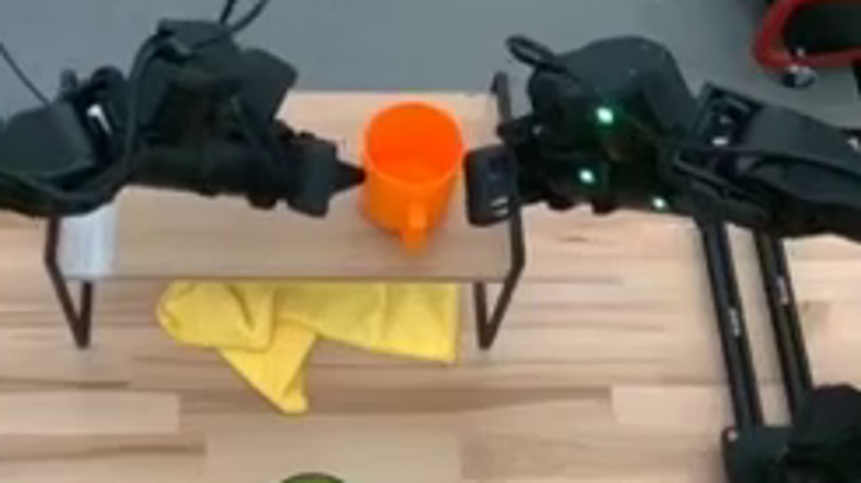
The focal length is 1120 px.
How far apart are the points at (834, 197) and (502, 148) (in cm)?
22.2
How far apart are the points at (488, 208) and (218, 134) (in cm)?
20.6
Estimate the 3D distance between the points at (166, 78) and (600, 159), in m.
0.308
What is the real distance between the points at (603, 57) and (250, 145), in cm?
26.4
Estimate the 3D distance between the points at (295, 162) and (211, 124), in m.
0.078
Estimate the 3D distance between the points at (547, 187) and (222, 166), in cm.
24.4
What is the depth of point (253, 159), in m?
0.843
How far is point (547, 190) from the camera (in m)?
0.837
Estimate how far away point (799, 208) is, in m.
0.692
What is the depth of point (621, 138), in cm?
72.6
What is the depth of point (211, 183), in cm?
83.9
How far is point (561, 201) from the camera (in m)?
0.834
